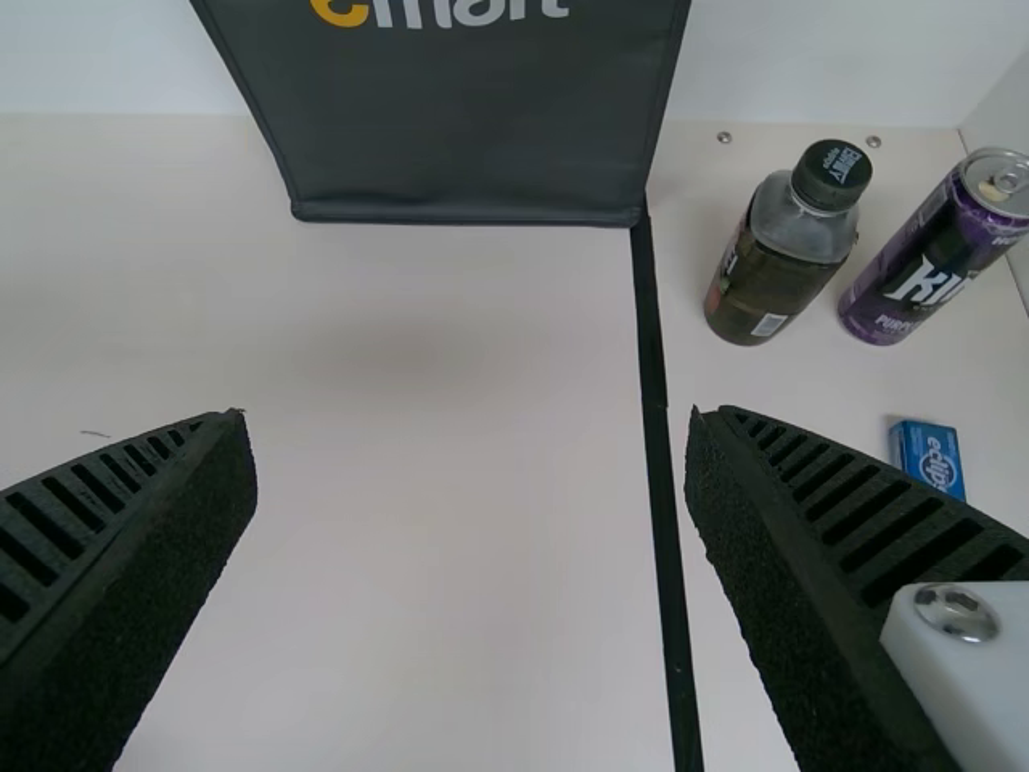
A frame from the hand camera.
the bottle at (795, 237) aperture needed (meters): 0.07
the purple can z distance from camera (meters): 0.37
